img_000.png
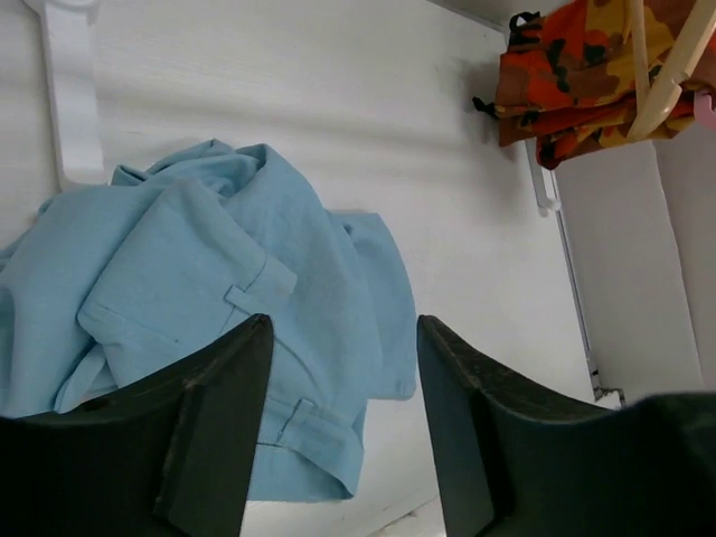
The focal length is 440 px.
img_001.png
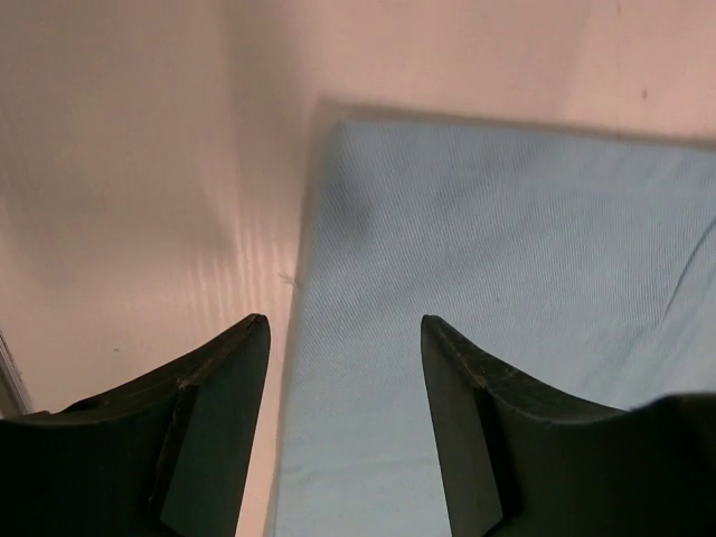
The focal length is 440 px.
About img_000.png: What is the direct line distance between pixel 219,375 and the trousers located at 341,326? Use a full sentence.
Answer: The distance separating pixel 219,375 and the trousers located at 341,326 is roughly 322 mm.
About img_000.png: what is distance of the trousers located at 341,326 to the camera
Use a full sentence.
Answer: The camera sees the trousers located at 341,326 at a depth of 414 mm.
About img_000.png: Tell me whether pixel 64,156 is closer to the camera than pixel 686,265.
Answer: Yep
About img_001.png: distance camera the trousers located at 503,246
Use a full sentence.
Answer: The range from the camera to the trousers located at 503,246 is 193 mm.
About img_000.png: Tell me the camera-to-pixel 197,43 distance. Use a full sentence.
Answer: The distance between the lens and pixel 197,43 is 439 mm.
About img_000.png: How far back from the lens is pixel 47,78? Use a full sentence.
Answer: The distance between the lens and pixel 47,78 is 347 mm.
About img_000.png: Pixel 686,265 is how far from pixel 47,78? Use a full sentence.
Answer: Pixel 686,265 lies at a distance from pixel 47,78 of about 930 mm.
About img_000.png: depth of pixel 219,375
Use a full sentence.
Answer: Pixel 219,375 has a depth from the camera of 94 mm.
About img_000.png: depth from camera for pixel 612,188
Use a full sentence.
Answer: The distance between the lens and pixel 612,188 is 790 mm.
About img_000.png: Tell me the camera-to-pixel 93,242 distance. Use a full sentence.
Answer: The range from the camera to pixel 93,242 is 294 mm.
